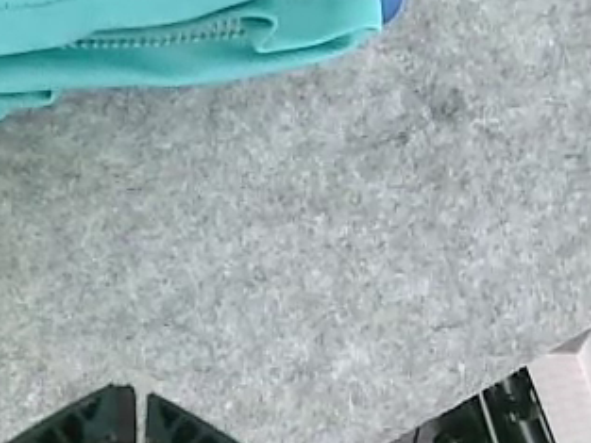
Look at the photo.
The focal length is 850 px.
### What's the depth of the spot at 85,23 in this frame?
19.5 centimetres

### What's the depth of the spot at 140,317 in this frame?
27.2 centimetres

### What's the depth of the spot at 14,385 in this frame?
25.8 centimetres

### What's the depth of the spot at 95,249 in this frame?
26.4 centimetres

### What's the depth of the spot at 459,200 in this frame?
31.2 centimetres

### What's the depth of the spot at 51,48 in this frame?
19.9 centimetres

